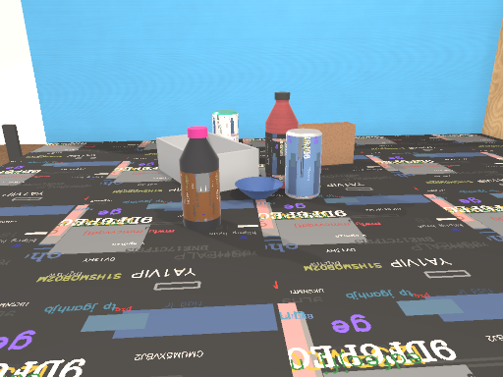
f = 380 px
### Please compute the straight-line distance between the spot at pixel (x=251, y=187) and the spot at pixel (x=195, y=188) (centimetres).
21

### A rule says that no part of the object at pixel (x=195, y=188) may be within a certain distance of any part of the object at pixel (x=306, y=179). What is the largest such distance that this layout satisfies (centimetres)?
16

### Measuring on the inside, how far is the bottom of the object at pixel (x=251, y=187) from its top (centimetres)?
2

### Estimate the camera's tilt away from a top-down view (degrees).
71

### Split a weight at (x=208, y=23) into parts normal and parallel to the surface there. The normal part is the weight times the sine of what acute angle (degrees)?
0

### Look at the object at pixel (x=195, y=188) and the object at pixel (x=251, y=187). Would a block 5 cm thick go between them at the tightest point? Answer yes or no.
yes

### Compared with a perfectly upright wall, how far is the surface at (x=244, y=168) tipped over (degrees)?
0

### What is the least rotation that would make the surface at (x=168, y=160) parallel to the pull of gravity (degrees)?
0

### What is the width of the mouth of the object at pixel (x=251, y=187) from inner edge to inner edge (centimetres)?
9

